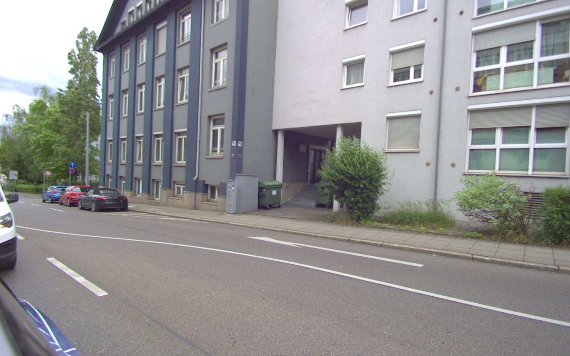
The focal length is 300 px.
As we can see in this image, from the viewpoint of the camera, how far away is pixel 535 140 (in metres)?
9.57

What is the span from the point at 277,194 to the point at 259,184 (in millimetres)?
1103

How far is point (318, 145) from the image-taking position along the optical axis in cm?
2060

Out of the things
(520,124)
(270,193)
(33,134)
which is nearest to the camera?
(520,124)

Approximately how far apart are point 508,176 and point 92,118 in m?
40.8

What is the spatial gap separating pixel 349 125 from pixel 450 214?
635cm

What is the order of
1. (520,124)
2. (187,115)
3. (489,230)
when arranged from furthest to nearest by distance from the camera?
(187,115), (520,124), (489,230)

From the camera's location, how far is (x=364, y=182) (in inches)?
404

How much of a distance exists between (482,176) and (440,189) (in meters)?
1.41

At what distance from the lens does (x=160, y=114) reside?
67.5 feet

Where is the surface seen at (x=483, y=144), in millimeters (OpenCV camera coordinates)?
(7221, -1146, 10562)

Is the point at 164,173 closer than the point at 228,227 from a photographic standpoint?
No

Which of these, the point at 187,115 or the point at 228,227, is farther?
the point at 187,115

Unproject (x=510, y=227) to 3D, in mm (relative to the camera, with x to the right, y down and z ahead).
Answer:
(6198, 1313, 7972)

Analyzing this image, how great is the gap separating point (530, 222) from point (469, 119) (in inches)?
169

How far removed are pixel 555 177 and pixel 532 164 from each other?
2.37ft

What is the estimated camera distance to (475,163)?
35.1 ft

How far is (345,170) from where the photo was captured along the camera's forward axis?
10.6 meters

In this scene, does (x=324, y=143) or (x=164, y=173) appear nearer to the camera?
(x=164, y=173)

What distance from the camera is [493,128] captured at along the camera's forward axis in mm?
10379

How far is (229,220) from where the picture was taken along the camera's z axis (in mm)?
12557

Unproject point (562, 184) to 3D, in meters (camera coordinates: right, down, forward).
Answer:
(7.00, 0.19, 7.35)

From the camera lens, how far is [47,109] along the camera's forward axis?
42.6 m
